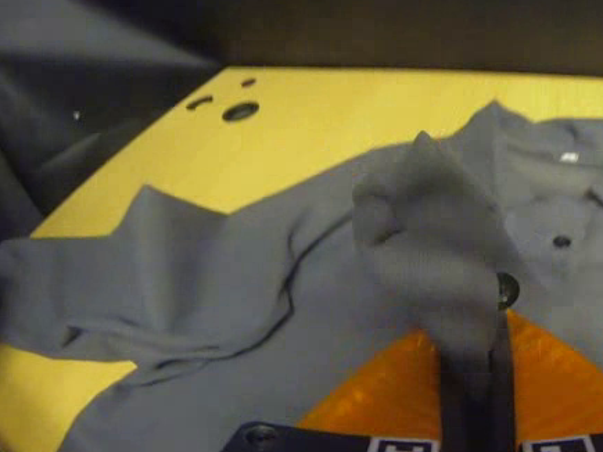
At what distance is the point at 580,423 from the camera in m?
0.080

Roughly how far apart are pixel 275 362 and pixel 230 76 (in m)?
0.547

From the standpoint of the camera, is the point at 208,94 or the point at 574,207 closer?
the point at 574,207

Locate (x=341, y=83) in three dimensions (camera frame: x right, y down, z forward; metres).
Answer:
(0.049, -0.215, 0.572)

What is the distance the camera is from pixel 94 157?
0.640m

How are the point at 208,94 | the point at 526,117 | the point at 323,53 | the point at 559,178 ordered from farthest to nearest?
the point at 208,94 > the point at 323,53 > the point at 526,117 > the point at 559,178

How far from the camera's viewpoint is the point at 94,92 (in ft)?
2.264

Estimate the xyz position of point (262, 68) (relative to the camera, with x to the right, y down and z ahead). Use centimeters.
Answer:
(-7.3, -27.5, 67.5)

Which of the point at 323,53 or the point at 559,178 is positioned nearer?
the point at 559,178

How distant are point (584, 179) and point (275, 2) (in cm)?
43.5

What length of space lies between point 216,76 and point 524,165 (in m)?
0.538

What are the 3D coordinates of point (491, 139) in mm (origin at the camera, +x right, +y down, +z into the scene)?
(173, -88, 372)

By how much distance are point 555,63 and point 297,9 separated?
1.094ft

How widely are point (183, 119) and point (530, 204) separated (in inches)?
19.01

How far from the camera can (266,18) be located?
535 millimetres

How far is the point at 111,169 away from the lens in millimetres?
563

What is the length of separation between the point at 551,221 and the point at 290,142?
0.300 m

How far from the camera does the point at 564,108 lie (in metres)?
0.405

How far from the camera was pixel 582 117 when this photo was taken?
0.388 meters

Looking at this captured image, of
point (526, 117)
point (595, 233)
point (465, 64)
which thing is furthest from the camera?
point (465, 64)

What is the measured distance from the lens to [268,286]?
32.5cm

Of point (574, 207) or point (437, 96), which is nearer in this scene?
point (574, 207)

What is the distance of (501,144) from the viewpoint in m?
0.367
